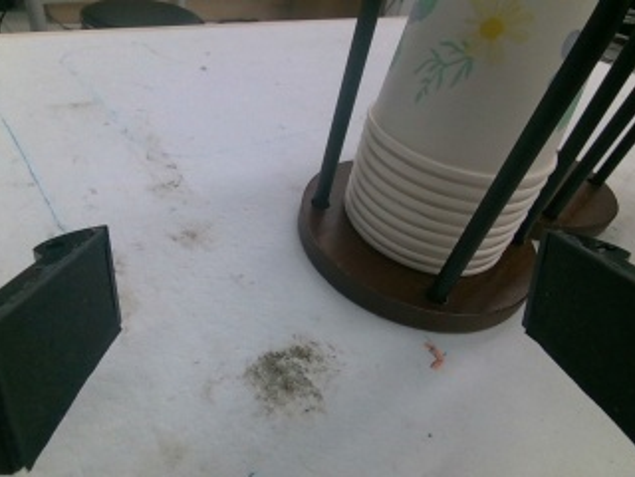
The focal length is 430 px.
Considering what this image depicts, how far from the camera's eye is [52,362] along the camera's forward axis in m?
0.06

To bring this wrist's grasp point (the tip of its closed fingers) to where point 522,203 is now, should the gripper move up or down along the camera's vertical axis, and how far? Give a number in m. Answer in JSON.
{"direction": "up", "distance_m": 0.020}

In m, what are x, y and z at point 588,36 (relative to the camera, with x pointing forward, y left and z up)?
(0.103, -0.061, 0.046)

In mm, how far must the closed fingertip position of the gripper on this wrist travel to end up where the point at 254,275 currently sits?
62

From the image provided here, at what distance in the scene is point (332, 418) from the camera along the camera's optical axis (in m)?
0.13

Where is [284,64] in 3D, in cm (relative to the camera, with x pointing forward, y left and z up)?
(36.2, 2.8, 14.7)

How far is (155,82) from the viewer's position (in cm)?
28.8

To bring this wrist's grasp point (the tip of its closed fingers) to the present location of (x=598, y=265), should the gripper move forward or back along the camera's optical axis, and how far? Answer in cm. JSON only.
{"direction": "back", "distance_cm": 3.0}

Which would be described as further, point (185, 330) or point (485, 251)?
point (485, 251)

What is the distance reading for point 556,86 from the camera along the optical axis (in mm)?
111

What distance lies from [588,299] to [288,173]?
0.551 feet

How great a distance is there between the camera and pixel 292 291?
16.9 centimetres

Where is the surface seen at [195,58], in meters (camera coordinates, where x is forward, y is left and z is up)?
(0.336, 0.098, 0.144)

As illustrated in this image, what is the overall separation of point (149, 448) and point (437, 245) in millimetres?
118

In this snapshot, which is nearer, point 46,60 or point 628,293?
point 628,293

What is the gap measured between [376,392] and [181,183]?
0.13 metres

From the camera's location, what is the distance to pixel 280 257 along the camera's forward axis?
7.15 inches

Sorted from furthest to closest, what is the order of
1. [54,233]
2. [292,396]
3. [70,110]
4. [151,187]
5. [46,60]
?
1. [46,60]
2. [70,110]
3. [151,187]
4. [54,233]
5. [292,396]

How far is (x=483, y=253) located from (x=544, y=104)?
0.07m

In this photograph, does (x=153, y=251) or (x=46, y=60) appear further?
(x=46, y=60)

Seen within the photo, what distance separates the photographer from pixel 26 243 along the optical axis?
158 millimetres

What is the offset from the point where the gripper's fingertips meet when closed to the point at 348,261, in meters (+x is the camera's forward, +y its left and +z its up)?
(0.058, -0.012, -0.002)

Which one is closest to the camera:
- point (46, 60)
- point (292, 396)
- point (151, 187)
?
point (292, 396)

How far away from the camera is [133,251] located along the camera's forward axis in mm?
167

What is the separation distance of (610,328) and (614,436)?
9.5 cm

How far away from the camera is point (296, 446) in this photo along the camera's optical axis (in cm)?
12.2

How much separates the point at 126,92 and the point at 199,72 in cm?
6.5
